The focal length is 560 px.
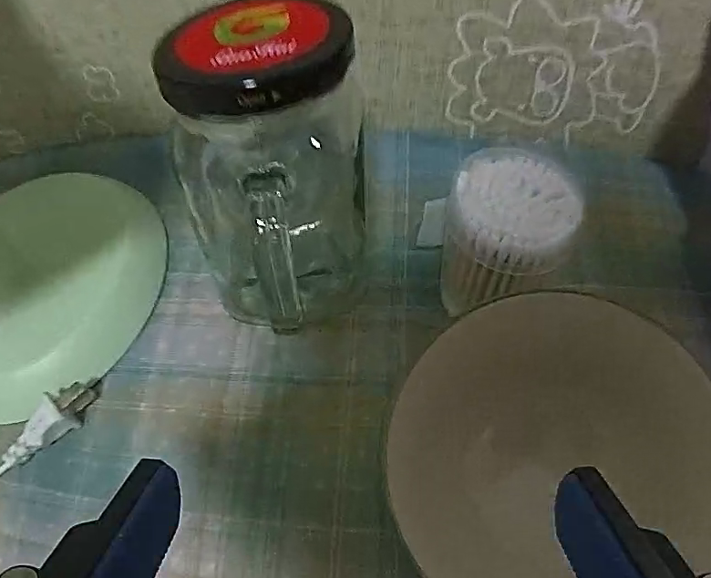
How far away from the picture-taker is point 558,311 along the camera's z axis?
0.19m

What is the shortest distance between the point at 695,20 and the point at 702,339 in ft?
0.59

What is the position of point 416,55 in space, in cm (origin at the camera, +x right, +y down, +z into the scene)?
(3.4, -13.2, 29.5)

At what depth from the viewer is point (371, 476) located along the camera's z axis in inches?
8.99

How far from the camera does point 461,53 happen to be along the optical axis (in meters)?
0.29

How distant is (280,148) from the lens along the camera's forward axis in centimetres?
18.2

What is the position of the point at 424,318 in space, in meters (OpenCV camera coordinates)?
(0.034, 0.014, 0.273)

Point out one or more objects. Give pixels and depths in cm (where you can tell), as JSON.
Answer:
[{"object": "bowl", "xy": [560, 465]}, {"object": "cotton swabs", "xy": [514, 227], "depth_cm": 21.4}]

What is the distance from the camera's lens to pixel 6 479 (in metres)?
0.23

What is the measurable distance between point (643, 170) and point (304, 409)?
0.832 feet

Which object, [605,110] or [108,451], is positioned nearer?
[108,451]

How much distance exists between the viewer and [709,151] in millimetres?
315

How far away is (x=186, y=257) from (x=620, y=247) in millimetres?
246

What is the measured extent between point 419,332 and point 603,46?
0.19 m

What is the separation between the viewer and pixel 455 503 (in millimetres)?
163

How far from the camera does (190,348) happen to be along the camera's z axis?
269 millimetres

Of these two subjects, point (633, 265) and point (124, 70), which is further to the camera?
point (124, 70)

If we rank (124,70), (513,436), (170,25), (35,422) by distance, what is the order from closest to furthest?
(513,436), (35,422), (170,25), (124,70)
